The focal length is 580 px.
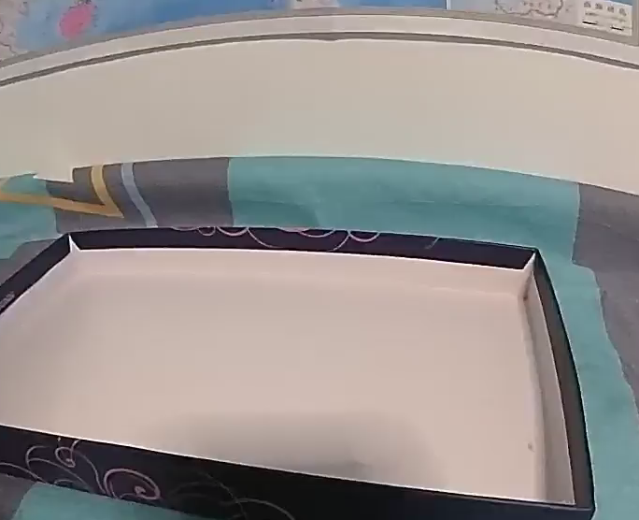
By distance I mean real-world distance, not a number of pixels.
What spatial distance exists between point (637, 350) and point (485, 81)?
205 millimetres

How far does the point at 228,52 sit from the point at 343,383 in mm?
275

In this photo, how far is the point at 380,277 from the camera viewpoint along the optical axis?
33.0 cm

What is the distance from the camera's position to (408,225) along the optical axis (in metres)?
0.410

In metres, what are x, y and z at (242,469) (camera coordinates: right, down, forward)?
(-0.024, 0.065, 0.169)

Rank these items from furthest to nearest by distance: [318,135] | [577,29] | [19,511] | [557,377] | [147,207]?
[147,207]
[318,135]
[577,29]
[557,377]
[19,511]

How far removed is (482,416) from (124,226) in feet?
1.134

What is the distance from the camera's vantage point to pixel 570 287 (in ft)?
1.054

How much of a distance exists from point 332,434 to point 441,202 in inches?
8.89

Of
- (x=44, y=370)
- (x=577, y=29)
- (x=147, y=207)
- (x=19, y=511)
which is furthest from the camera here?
(x=147, y=207)

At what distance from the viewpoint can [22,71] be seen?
442 mm

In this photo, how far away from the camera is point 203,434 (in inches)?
8.82

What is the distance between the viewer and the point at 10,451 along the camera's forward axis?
193 millimetres

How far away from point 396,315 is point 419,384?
0.059 metres

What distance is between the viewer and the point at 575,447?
18.0 centimetres

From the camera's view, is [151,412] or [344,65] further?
[344,65]

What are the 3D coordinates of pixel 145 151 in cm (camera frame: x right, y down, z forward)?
(-13.8, -9.4, 45.5)

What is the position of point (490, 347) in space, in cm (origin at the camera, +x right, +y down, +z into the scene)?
(8.6, 4.0, 27.6)

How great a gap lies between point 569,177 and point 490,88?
0.083 meters

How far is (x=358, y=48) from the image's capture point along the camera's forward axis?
1.282 ft

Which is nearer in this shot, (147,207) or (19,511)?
(19,511)

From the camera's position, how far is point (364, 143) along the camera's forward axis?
41.8cm

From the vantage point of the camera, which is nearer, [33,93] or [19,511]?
[19,511]
